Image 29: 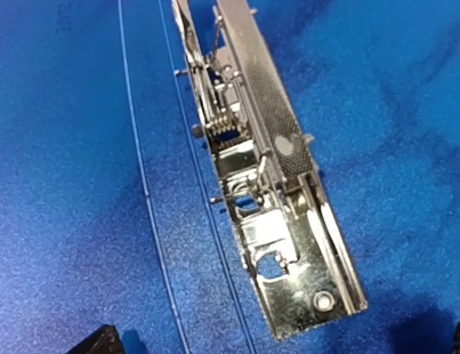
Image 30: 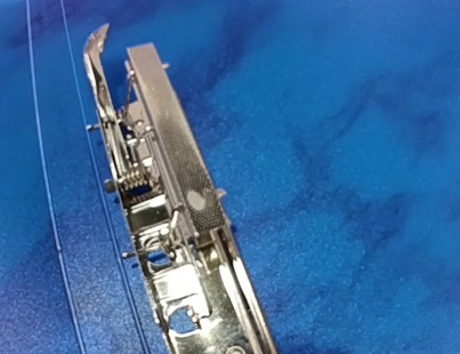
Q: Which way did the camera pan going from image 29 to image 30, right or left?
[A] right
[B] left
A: A
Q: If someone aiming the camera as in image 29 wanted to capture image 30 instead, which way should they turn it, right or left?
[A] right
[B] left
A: A
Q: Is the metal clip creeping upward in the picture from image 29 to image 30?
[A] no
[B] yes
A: A
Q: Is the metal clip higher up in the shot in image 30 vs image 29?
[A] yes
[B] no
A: B
